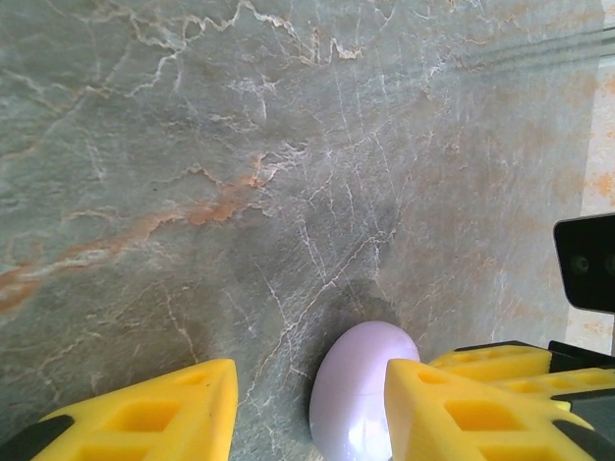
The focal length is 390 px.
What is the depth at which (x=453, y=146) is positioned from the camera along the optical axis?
0.189m

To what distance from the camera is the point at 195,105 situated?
85 mm

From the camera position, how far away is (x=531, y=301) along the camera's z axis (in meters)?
0.357

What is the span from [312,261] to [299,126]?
41mm

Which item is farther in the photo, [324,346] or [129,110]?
[324,346]

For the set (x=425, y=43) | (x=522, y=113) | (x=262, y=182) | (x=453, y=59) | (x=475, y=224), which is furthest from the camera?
(x=522, y=113)

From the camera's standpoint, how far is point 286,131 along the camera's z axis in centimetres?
10.6

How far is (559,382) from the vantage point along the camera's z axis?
0.132 m

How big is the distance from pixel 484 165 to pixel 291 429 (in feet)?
0.596

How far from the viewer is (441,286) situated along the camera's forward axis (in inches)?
7.75

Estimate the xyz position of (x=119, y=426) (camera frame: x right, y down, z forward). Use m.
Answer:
(-0.033, 0.034, 0.066)

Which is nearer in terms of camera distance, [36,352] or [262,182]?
[36,352]

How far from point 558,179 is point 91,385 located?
1.450 feet

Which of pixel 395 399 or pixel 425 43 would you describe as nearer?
pixel 395 399

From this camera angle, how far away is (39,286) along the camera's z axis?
2.61 inches

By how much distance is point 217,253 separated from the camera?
9.3 cm

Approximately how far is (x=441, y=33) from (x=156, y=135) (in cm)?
14.2

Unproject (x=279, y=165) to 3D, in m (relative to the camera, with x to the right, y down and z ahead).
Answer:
(-0.008, -0.018, 0.106)

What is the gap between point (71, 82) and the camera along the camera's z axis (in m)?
0.067

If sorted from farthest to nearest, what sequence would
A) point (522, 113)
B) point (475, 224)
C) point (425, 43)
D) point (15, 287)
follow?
point (522, 113)
point (475, 224)
point (425, 43)
point (15, 287)

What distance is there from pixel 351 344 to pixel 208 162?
0.243 ft

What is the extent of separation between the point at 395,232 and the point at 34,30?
0.127 metres

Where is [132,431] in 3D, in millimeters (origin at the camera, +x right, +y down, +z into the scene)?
(-31, 36, 68)
